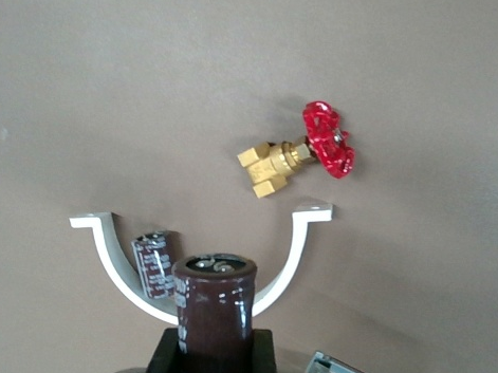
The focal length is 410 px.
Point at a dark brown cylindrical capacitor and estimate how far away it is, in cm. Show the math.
Position in the image: (215, 344)
Endpoints: (180, 348), (251, 348)
Span in the image = 251 - 180 = 71 px
Real span ≈ 2.6 cm
Distance = focal length * real span / span in the image = 410 * 2.6 / 71 = 15.0 cm
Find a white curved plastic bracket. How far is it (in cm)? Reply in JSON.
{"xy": [117, 260], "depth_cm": 32.6}
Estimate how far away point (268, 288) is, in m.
0.311
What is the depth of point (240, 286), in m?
0.142
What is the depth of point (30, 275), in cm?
36.2
